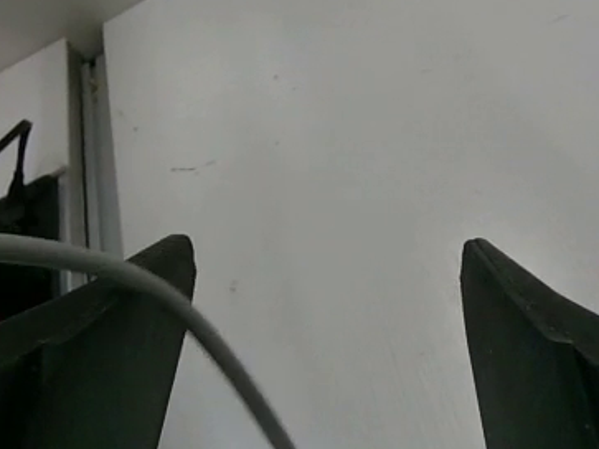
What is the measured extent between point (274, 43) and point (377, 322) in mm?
285

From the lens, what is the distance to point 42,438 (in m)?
0.084

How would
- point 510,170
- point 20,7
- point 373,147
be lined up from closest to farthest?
point 510,170 → point 373,147 → point 20,7

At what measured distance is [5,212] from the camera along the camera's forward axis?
0.575 meters

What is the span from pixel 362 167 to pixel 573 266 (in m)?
0.162

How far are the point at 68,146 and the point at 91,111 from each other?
0.063 metres

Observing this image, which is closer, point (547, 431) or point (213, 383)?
point (547, 431)

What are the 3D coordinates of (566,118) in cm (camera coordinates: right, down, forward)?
(17.5, -6.9, 40.7)

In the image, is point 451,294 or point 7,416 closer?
point 7,416

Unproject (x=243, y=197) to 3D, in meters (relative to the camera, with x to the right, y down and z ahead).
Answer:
(-0.042, -0.021, 0.494)

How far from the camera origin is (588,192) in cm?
37.7

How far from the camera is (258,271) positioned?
17.87 inches

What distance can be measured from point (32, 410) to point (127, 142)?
0.525m

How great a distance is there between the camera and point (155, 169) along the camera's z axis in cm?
54.9

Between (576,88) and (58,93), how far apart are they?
490mm

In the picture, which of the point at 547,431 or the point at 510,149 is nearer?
the point at 547,431

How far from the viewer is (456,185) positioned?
41.9 centimetres

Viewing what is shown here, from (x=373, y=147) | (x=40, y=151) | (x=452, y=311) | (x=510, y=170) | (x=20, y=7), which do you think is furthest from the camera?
(x=20, y=7)

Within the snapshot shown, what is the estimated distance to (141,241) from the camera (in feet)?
1.685

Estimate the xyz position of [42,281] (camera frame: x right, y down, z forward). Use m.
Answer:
(-0.198, 0.043, 0.522)

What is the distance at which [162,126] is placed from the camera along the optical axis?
1.883 ft

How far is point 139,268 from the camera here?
123mm

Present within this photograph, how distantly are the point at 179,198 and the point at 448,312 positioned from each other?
0.790ft
